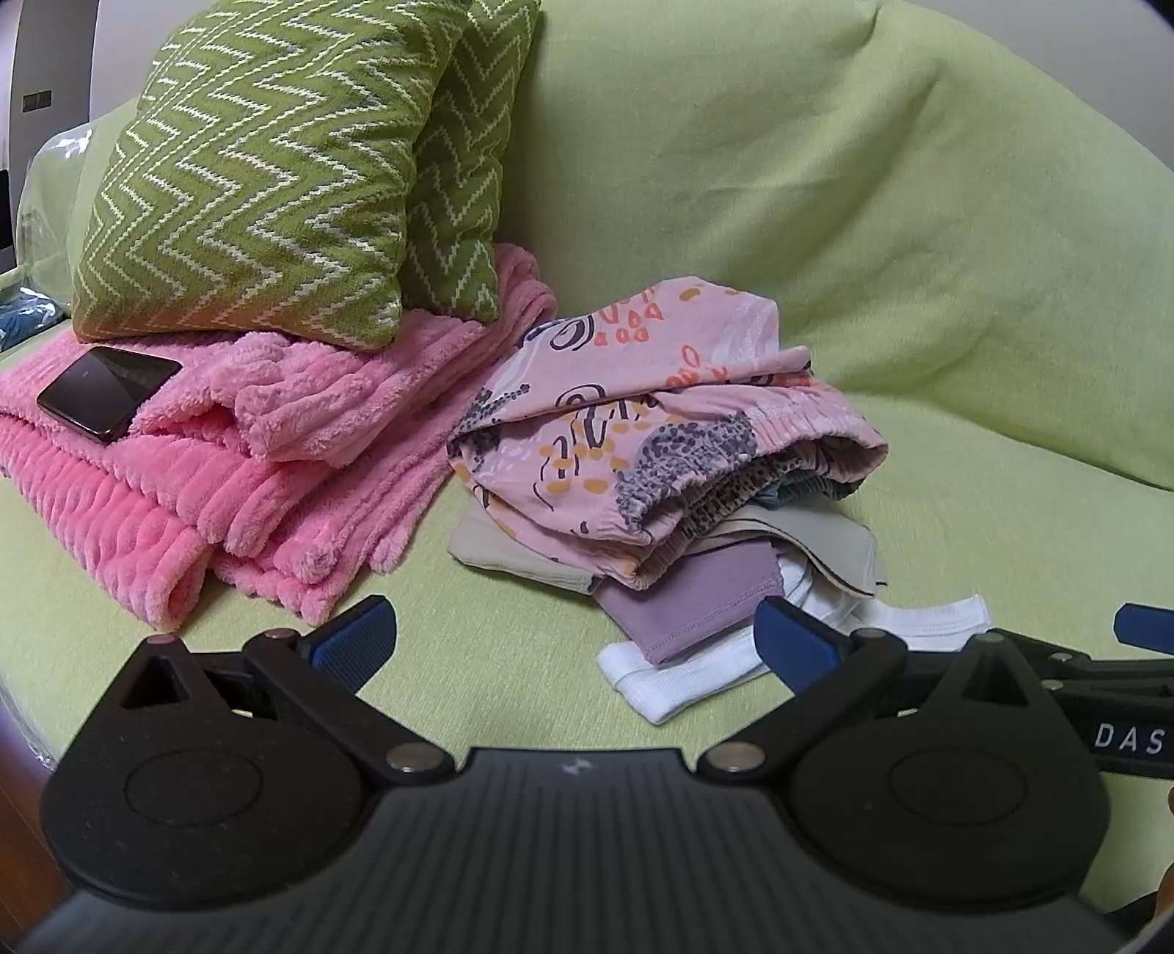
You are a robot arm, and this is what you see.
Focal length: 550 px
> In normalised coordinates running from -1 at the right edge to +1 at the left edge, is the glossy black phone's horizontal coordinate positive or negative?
Positive.
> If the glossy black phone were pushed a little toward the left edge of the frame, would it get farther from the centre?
Yes.
